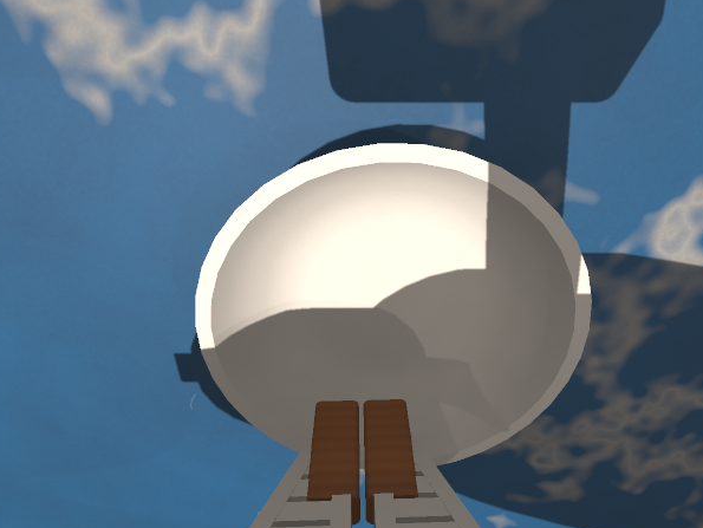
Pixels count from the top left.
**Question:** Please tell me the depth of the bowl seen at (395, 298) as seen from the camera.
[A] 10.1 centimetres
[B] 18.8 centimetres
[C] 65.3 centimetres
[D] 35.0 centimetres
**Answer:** A

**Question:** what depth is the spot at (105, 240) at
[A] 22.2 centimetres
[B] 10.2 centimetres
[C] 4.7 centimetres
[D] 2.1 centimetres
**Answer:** B

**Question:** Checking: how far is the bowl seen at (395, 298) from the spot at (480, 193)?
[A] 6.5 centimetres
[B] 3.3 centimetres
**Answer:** B

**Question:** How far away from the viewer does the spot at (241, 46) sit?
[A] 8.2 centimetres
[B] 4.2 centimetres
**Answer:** A

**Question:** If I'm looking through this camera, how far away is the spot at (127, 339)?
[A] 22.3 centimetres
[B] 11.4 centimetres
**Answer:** B

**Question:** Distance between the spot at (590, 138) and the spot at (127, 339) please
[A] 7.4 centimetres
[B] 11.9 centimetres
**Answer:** B

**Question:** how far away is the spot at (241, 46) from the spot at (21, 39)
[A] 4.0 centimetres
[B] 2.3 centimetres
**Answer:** A

